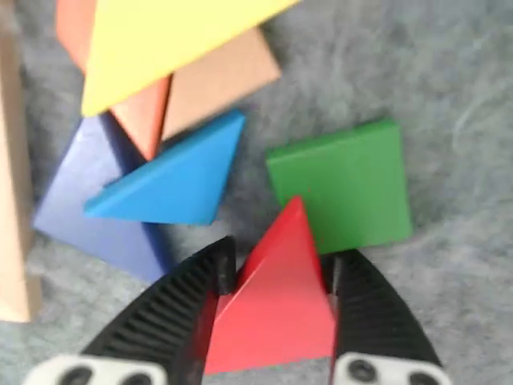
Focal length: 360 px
**Question:** To grasp the green square at [345, 188], what opening width is needed?
A) 3.4 centimetres B) 0.8 centimetres C) 1.7 centimetres
**Answer:** A

**Question:** Which is the far one, the blue triangle at [172, 180] or the red triangle at [276, 314]?
A) the blue triangle B) the red triangle
**Answer:** B

**Question:** From where the camera stands, is the yellow triangle at [161, 41] or the green square at [345, 188] closer?
A) the green square B) the yellow triangle
**Answer:** B

